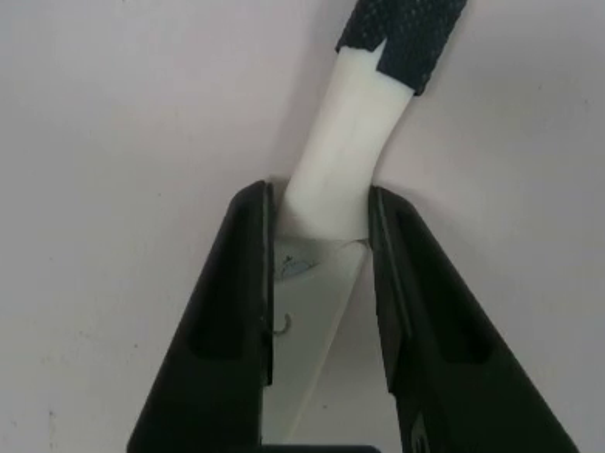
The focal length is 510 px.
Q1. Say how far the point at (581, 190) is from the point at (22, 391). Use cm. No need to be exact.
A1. around 15cm

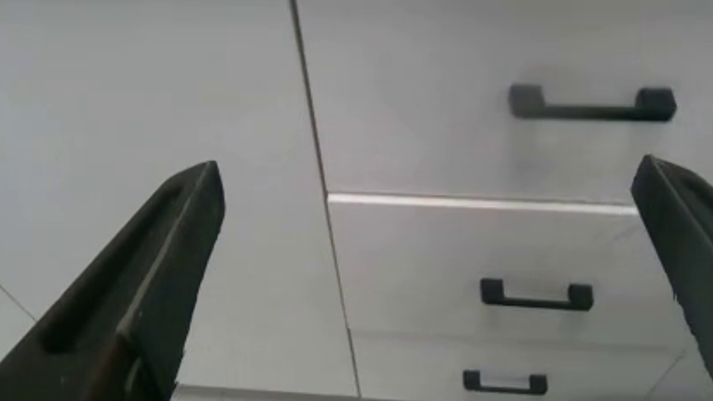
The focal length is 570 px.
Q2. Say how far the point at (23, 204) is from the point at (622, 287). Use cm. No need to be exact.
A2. around 54cm

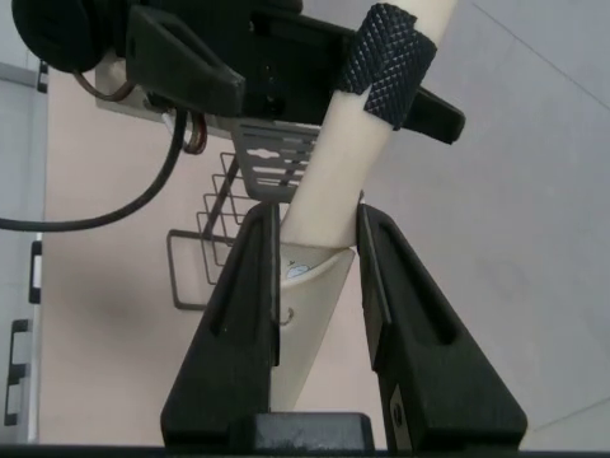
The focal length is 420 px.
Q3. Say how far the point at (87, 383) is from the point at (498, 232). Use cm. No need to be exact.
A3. around 58cm

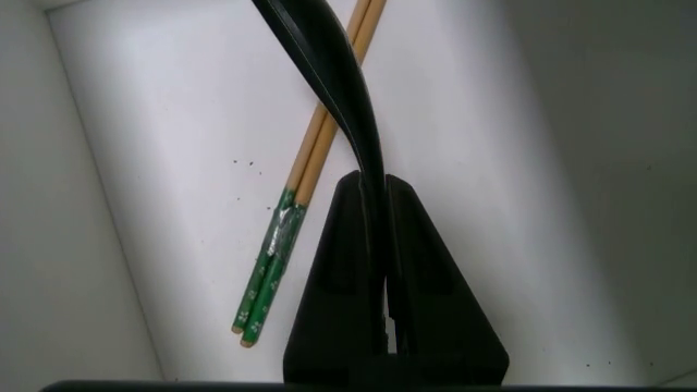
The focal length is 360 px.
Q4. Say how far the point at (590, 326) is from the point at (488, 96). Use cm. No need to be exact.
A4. around 14cm

